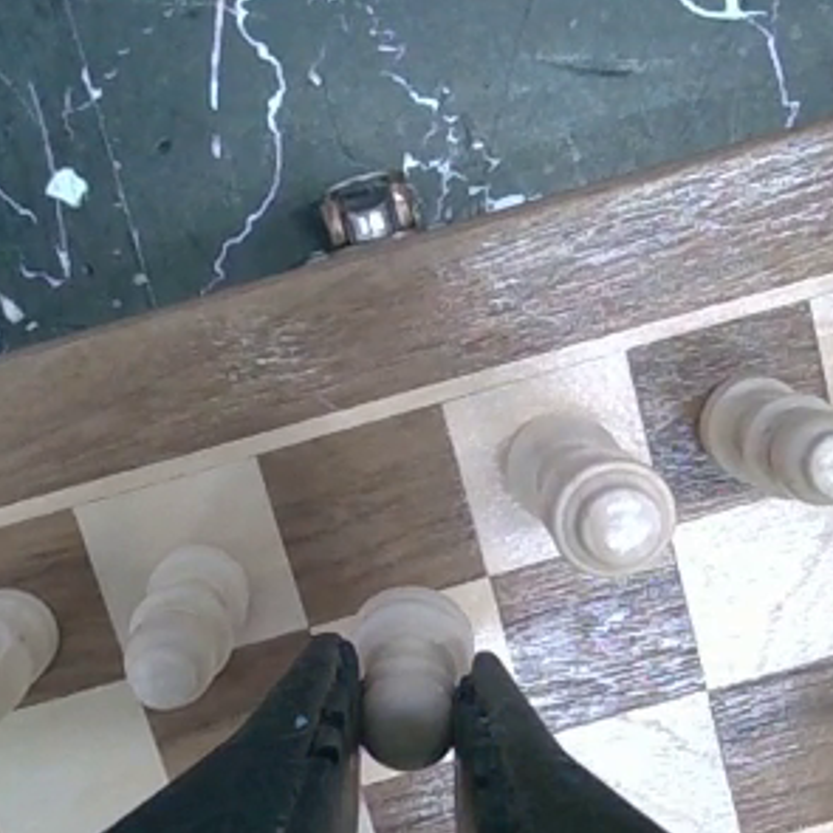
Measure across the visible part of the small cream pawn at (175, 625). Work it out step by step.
Physical span ≈ 1.5 cm
Endpoints: (138, 608), (233, 652)
Apparent span = √((233 - 138)² + (652 - 608)²) = 105 px
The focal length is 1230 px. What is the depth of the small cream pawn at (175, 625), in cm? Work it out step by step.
Distance from the camera = focal length · physical span / apparent span = 1230 · 1.5 / 105 = 17.6 cm
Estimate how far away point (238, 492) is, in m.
0.20
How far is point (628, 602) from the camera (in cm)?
20.3
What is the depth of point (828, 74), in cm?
21.1
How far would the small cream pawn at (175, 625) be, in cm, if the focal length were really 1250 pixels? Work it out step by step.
Distance from the camera = focal length · physical span / apparent span = 1250 · 1.5 / 105 = 17.9 cm
